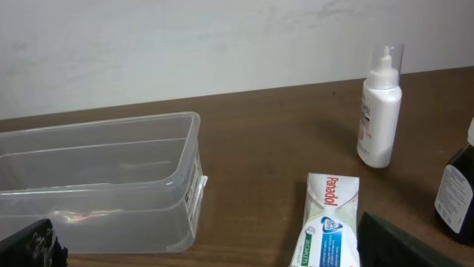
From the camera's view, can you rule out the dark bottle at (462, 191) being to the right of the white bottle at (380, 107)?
No
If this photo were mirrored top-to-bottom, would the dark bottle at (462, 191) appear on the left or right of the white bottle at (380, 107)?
Right
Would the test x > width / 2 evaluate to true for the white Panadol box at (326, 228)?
Yes
